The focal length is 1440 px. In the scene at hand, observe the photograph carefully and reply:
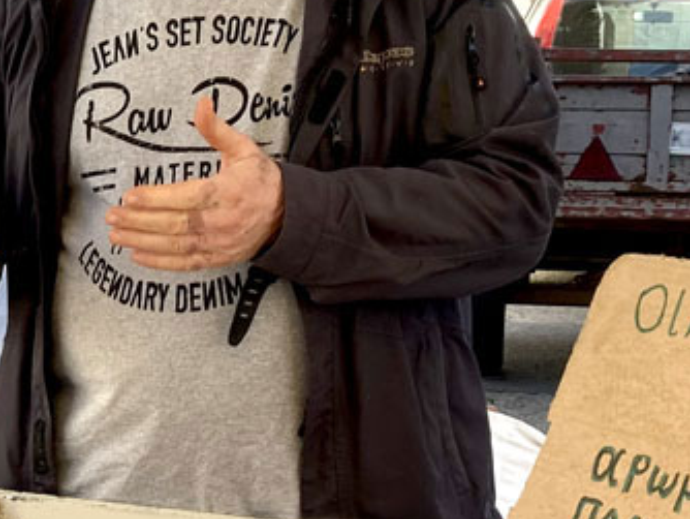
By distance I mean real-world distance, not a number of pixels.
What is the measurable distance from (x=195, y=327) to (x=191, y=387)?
0.26 ft

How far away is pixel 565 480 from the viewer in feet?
4.62

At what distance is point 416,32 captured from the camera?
6.45 feet

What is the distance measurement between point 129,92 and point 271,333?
396 millimetres

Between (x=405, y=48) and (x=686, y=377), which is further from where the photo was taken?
(x=405, y=48)

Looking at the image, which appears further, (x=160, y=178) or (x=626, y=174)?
(x=626, y=174)

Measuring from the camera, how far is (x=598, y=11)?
745 cm

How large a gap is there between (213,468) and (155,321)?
8.3 inches

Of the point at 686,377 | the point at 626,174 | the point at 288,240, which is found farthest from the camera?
the point at 626,174

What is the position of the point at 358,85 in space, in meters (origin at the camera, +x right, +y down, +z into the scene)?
(0.02, -0.23, 1.94)

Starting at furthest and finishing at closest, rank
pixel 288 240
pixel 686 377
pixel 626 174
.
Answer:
pixel 626 174 → pixel 288 240 → pixel 686 377

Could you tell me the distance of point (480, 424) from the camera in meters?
2.05

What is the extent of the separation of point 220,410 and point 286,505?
0.51 ft

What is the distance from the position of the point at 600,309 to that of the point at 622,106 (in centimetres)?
463

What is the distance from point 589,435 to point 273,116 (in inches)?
30.0

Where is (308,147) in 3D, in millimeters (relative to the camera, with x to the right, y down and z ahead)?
(-48, -150, 1936)

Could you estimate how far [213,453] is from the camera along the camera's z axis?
77.6 inches

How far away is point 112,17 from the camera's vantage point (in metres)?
2.07

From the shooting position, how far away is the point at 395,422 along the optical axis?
1918mm

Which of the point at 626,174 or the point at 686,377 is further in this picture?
the point at 626,174

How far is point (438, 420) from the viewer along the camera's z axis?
6.49ft

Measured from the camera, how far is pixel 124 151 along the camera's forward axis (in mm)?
2017

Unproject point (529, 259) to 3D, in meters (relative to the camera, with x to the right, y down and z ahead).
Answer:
(0.26, 0.00, 2.00)
